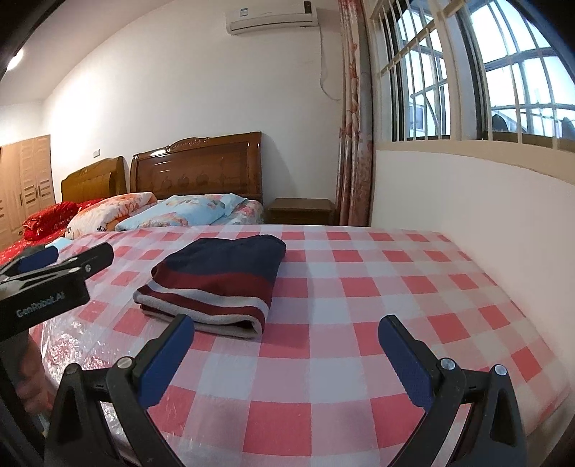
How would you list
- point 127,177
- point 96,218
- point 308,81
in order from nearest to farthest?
point 96,218 → point 308,81 → point 127,177

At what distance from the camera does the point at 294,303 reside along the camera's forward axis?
0.303 metres

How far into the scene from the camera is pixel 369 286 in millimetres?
331

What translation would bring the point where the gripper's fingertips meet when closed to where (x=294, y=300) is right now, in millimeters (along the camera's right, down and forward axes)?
(12, 33, 181)

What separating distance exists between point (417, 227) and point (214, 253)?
0.703m

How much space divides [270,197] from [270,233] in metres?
1.402

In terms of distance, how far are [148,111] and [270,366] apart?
2.487 metres

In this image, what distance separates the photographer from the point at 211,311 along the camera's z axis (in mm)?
249

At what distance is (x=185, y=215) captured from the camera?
1051 millimetres

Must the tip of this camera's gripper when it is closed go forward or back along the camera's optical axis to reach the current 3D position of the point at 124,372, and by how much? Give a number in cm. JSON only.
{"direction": "back", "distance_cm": 7.4}

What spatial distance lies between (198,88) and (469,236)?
220.4 cm

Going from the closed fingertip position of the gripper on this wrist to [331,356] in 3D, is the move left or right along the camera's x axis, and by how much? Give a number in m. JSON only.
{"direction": "right", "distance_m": 0.049}

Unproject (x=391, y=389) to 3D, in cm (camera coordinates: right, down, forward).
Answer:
(10.5, 13.7, 17.0)

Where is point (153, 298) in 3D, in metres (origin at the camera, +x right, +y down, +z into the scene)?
(-0.180, 0.065, 0.263)

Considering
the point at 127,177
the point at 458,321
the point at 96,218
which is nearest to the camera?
the point at 458,321

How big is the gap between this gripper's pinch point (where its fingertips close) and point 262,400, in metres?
0.110

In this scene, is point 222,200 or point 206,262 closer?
point 206,262

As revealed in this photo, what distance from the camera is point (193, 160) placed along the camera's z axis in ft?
5.675

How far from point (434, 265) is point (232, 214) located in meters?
1.263

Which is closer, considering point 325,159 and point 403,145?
point 403,145

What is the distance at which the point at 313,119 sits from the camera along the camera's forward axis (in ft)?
5.153

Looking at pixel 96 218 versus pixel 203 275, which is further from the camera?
pixel 96 218

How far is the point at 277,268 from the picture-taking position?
35.6 cm

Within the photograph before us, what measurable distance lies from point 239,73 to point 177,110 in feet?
2.213

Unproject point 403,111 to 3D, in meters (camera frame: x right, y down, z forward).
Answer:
(0.706, -0.830, 0.997)

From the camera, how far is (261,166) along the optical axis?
1739 mm

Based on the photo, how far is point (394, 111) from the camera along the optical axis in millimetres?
1042
